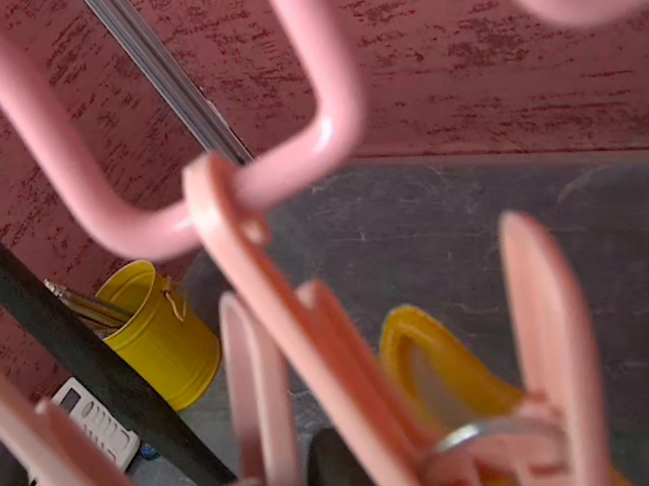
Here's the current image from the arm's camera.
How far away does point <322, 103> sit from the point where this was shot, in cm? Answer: 9.0
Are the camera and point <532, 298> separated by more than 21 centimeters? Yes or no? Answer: No.
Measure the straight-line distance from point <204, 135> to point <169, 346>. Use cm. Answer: 34.2
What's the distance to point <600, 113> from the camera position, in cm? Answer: 59.0
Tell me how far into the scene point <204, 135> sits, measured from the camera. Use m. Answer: 0.885
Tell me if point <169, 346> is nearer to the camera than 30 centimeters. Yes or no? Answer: No.
